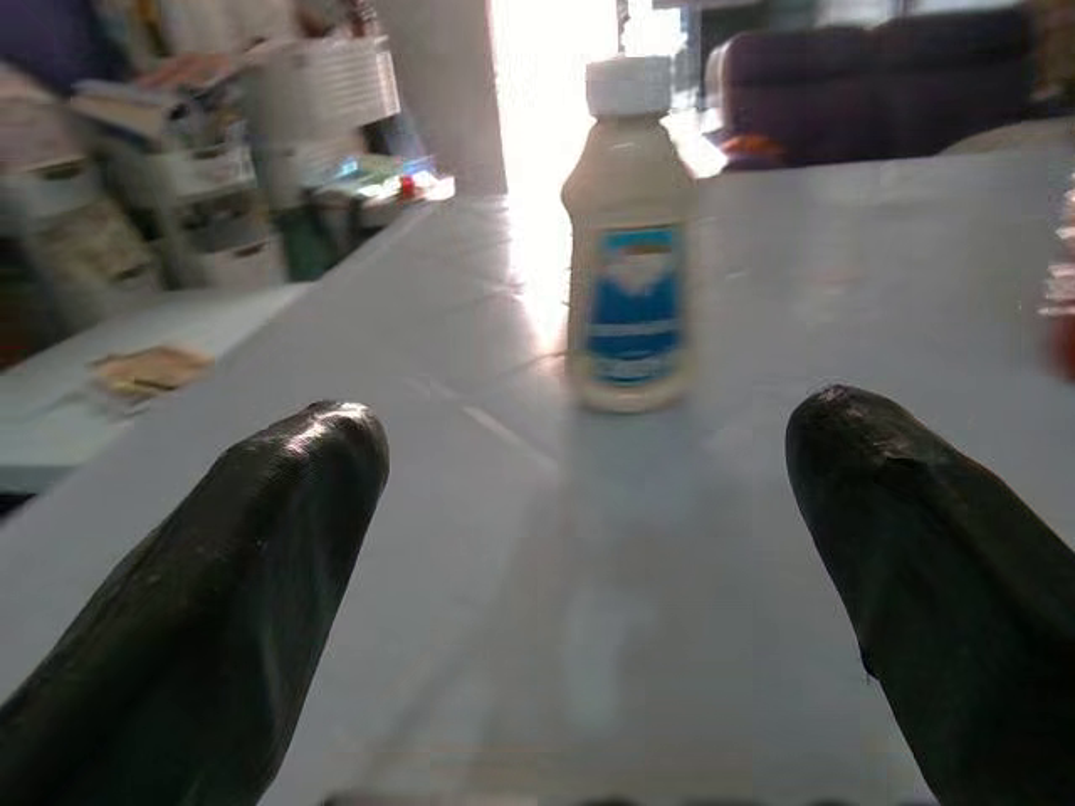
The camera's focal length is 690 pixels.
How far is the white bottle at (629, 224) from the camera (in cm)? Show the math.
Physical size: about 14.1 cm
Opposite edges: (629, 57), (629, 412)
Apparent size = 412 - 57 = 355 px
Distance = focal length * physical size / apparent size = 690 * 14.1 / 355 = 27.4 cm
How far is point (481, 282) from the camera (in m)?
0.51
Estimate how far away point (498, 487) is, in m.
0.26
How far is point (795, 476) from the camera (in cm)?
10.0
